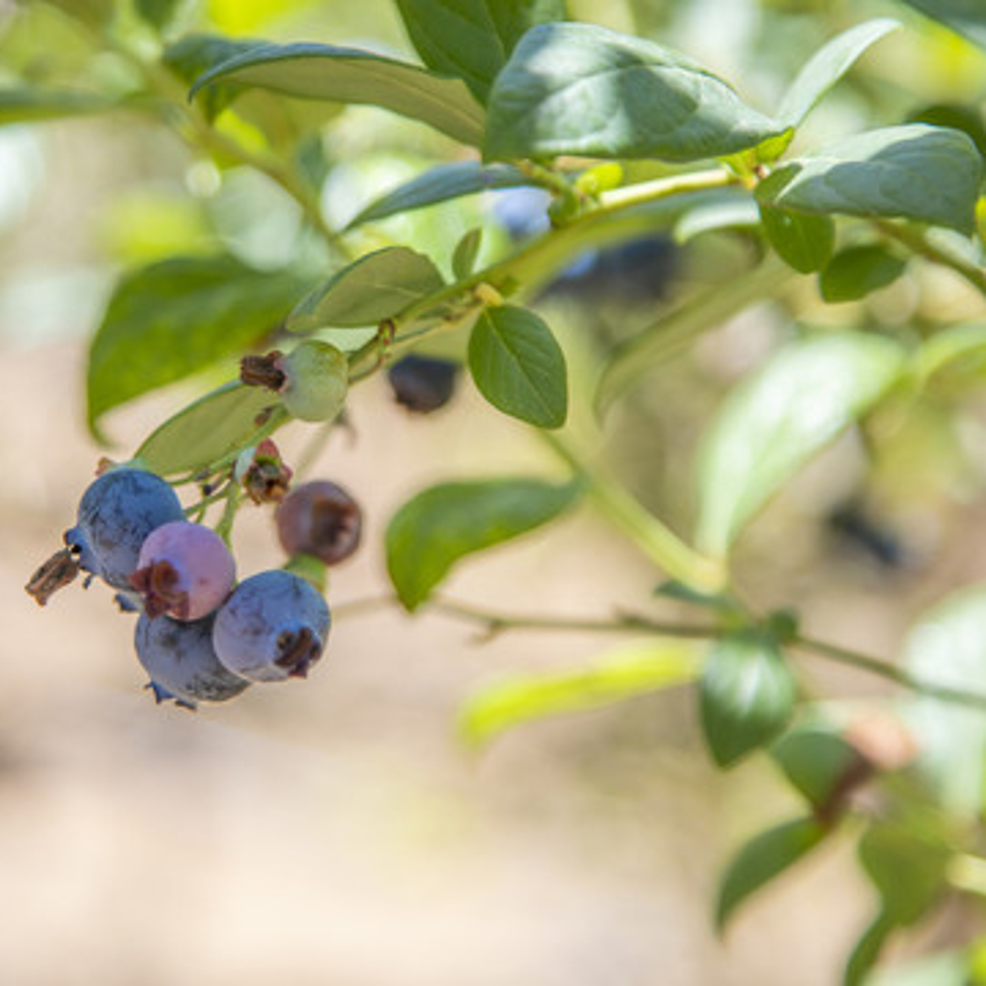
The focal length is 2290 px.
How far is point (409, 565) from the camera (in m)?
0.346
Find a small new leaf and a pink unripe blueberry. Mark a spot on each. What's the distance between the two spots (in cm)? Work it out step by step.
Small new leaf: pixel (519, 365), depth ~ 28.4 cm
Pink unripe blueberry: pixel (184, 571), depth ~ 28.4 cm
Difference across the image ~ 4.9 cm
Depth difference = 28.4 - 28.4 = 0.0 cm
Distance = sqrt(difference across the image**2 + depth difference**2) = sqrt(4.9**2 + 0.0**2) = 4.9 cm
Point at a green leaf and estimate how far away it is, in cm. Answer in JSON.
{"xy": [614, 102], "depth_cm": 24.8}
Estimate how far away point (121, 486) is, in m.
0.288
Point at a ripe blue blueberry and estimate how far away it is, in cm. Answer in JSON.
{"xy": [119, 521], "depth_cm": 28.7}
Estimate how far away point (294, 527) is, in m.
0.319
